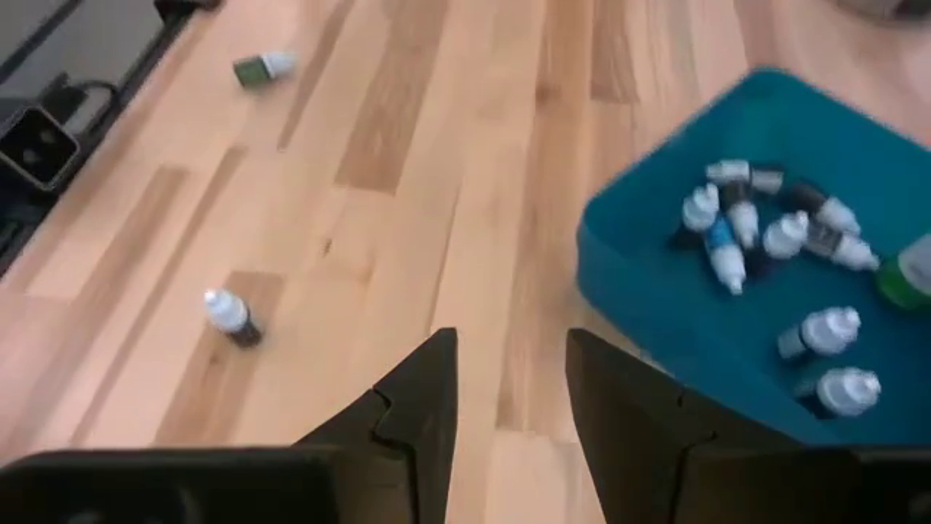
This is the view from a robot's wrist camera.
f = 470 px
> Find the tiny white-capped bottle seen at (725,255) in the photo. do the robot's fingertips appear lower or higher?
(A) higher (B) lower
B
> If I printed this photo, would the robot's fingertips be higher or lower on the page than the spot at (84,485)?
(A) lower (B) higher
B
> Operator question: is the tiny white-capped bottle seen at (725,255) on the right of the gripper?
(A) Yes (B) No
A
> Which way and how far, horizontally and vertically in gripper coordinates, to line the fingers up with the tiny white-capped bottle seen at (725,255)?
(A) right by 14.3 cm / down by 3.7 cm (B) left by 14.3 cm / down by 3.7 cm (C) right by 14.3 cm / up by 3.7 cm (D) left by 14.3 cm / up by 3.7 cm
A
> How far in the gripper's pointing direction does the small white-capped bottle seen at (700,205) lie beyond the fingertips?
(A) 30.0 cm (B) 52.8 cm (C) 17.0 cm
C
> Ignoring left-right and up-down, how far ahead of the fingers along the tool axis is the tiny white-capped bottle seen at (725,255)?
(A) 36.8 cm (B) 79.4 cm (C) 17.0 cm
C
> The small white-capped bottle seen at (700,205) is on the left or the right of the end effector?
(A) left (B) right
B
